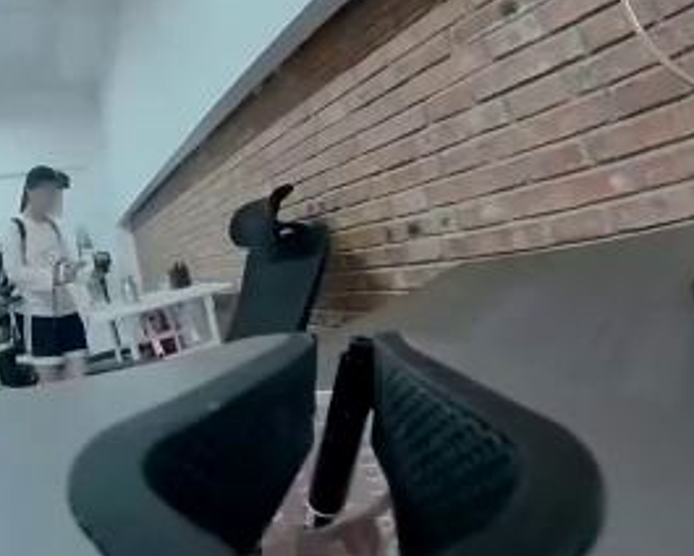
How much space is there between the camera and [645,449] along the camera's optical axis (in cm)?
19.7

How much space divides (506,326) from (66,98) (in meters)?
4.902

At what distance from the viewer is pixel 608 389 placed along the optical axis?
0.851ft

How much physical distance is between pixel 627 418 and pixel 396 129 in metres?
0.781

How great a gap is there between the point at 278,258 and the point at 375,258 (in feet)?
1.012

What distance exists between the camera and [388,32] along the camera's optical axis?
30.94 inches

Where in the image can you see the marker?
(339,428)

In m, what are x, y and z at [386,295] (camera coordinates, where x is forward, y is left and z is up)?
(1.077, -0.104, -0.047)

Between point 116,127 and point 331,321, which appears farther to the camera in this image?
point 116,127

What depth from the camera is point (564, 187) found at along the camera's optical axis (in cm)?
62.9

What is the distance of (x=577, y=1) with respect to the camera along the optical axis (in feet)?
1.571

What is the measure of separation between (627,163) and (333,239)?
0.819 meters

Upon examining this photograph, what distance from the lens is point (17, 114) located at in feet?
10.656

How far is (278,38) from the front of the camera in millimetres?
913

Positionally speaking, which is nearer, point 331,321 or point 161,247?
point 331,321

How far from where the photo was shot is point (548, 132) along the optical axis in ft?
2.003

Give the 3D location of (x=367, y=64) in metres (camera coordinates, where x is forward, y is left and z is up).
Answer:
(0.868, -0.053, 0.518)

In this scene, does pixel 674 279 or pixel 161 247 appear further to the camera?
pixel 161 247
